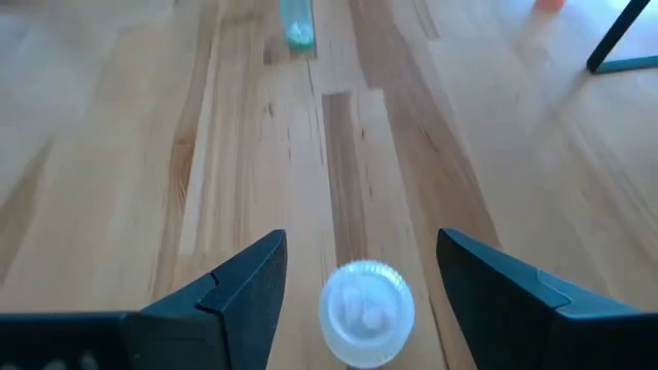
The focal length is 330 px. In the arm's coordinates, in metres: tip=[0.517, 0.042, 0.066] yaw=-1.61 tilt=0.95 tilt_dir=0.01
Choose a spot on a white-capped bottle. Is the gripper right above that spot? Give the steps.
White-capped bottle: at (367, 312)
Going straight down, the gripper lands at: (365, 299)
Offset right in the image ≈ 0.000 m
Offset up in the image ≈ -0.020 m
Image right, in the arm's axes = (cos(yaw), sin(yaw)) = (cos(-1.61), sin(-1.61)) = (-0.039, -0.999)
Image up, in the arm's axes = (-sin(yaw), cos(yaw)) = (0.999, -0.039)
Move = offset right · image right + offset up · image up = 0.000 · (-0.039, -0.999) + (-0.020) · (0.999, -0.039) = (-0.020, 0.001) m
Target = tip + move = (0.517, 0.042) + (-0.020, 0.001) = (0.497, 0.043) m
Distance to move = √((-0.020)² + 0.001²) = 0.02002 m
Lined up (within 0.02 m)? 0.02002 ≥ 0.02, so no
